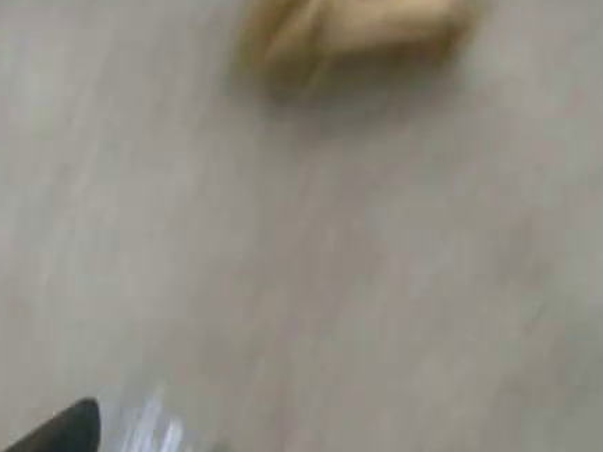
Measured in 3D, the distance from pixel (32, 88) to pixel (183, 376) is 6.0 inches.
In this image, the depth of pixel (96, 187) is roughly 14.3 inches.
Seen from the camera, pixel (71, 305) lies at a depth of 13.3 inches.
In this image, the depth of pixel (49, 121) is roughly 14.9 inches.
The actual distance between pixel (49, 159) and pixel (49, 121) is close to 0.7 inches.
The range from the camera to pixel (49, 159) is 14.5 inches.
